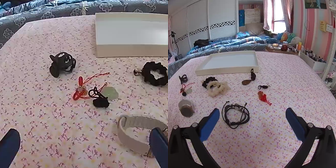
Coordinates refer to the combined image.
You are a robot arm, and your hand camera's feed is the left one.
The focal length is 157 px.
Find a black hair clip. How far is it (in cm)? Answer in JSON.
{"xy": [62, 64], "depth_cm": 30.7}
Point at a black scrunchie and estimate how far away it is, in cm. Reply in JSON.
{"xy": [155, 73], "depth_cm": 30.0}
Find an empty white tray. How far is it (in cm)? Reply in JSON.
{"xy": [152, 36], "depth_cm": 41.6}
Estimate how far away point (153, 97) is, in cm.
25.5
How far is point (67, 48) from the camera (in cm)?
40.4
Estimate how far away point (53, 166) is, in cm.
18.6
